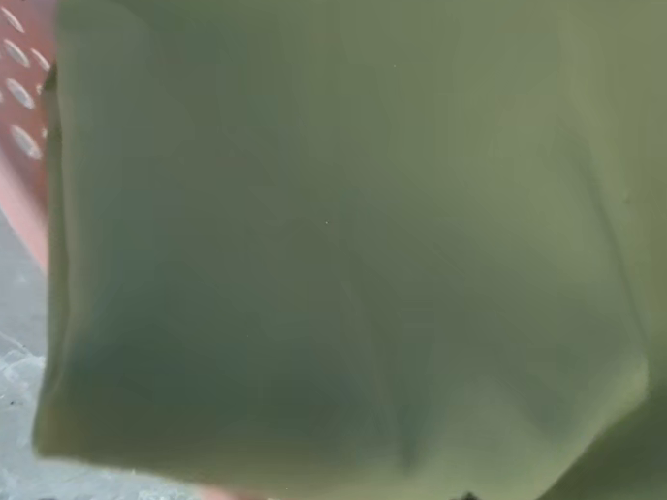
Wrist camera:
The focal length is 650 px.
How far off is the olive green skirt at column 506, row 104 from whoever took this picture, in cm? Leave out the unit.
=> 18.3
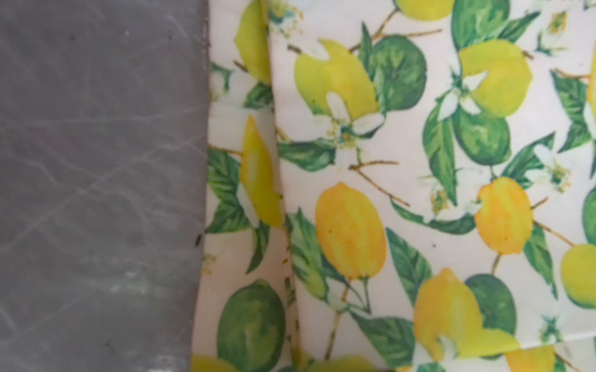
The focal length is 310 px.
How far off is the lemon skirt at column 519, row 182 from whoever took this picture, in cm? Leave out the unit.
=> 9.9
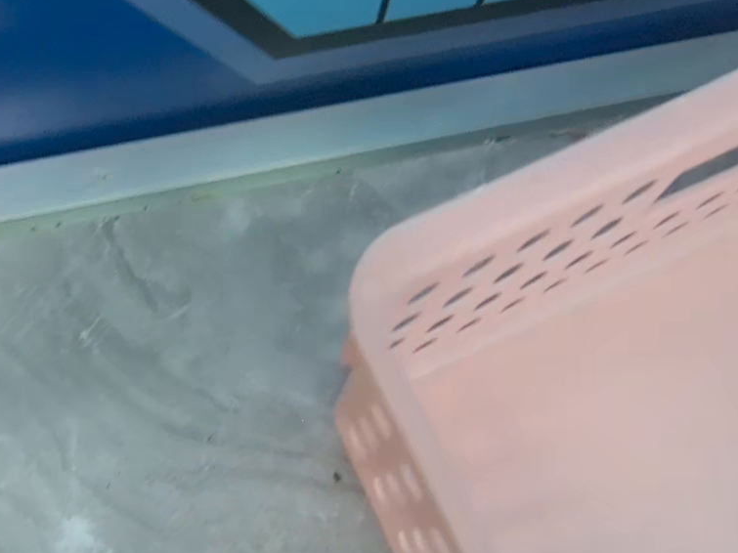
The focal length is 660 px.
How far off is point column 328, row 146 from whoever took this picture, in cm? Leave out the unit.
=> 25.0
